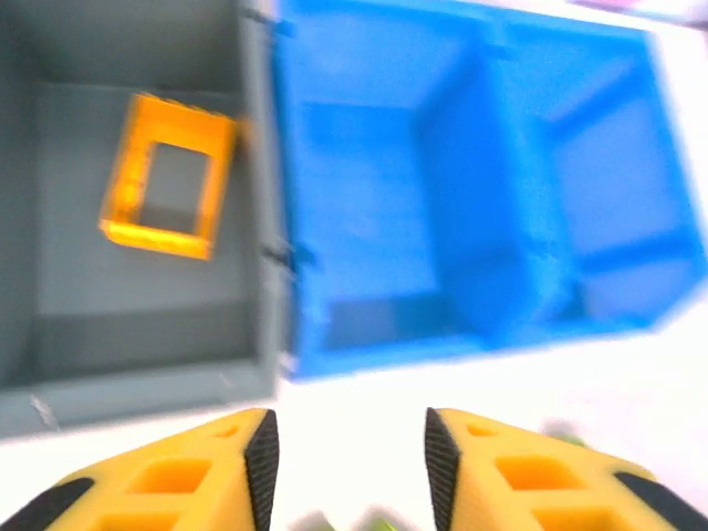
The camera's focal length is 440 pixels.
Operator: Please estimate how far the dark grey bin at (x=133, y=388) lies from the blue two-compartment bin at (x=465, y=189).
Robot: Approximately 10.1 in
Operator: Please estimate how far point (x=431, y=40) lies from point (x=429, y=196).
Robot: Approximately 4.8 in
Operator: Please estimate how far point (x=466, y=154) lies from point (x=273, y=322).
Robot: Approximately 7.7 in
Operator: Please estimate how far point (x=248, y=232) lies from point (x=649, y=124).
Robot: Approximately 12.9 in
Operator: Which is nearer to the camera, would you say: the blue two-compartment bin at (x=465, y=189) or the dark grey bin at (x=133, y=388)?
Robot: The dark grey bin
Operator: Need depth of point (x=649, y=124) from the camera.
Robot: Approximately 13.6 in
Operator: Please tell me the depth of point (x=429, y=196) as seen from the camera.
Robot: Approximately 14.7 in
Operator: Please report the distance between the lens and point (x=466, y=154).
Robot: Approximately 12.7 in
